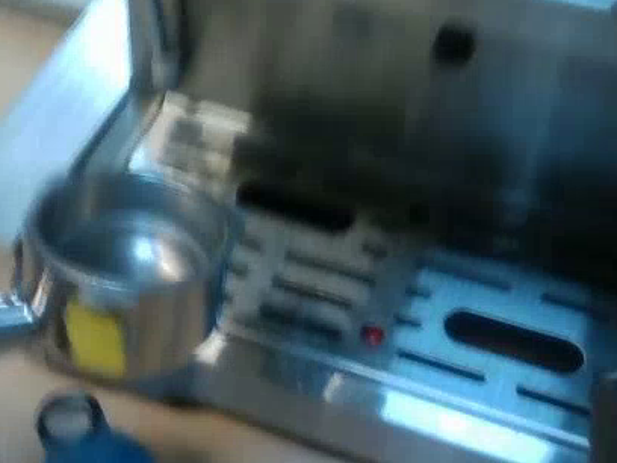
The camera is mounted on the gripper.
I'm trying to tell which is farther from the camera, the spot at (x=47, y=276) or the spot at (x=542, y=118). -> the spot at (x=542, y=118)
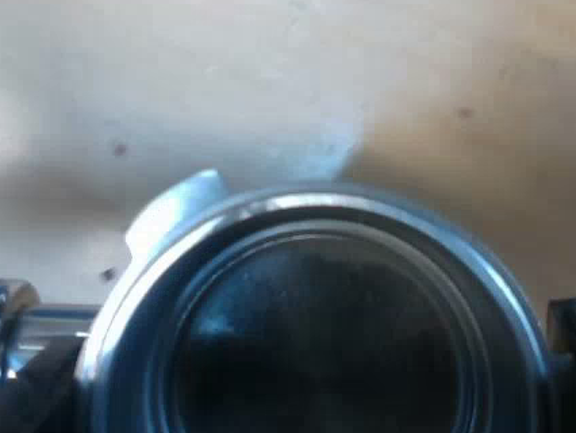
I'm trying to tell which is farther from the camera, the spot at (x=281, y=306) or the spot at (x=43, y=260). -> the spot at (x=43, y=260)
